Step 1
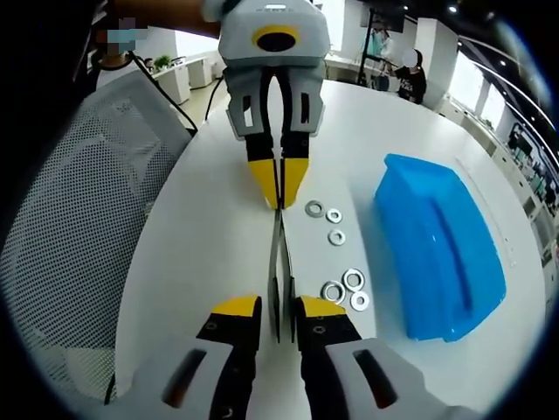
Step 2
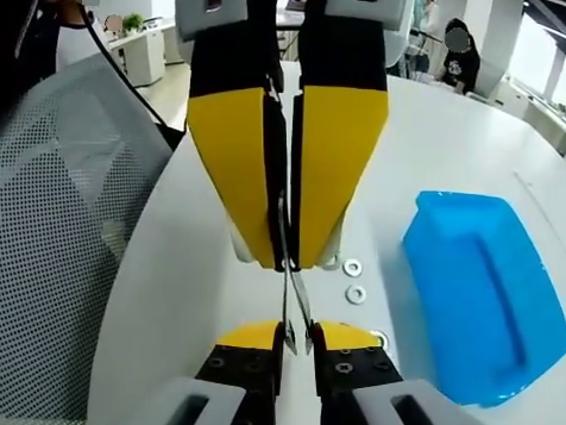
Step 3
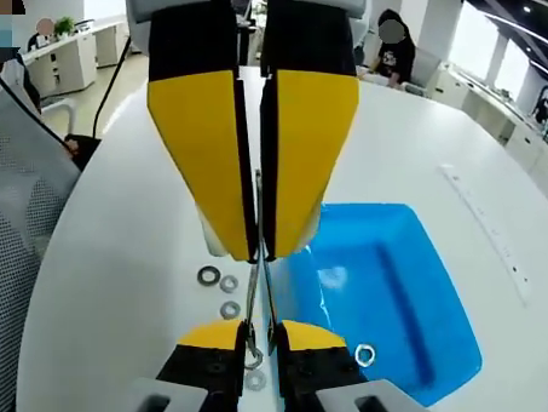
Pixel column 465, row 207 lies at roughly 32.6 cm from the camera.
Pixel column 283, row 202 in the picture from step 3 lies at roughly 6.3 cm from the camera.
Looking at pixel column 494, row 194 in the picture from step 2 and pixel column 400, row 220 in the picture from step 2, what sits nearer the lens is pixel column 400, row 220 in the picture from step 2.
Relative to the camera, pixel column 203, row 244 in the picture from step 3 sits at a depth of 22.3 cm.
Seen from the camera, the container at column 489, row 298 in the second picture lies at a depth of 16.1 cm.
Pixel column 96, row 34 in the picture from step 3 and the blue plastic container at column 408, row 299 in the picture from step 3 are 431.8 cm apart.
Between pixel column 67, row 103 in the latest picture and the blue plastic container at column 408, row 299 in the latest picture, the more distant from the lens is pixel column 67, row 103 in the latest picture.
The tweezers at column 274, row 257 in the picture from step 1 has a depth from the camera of 14.3 cm.
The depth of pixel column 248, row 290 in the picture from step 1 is 12.6 cm.
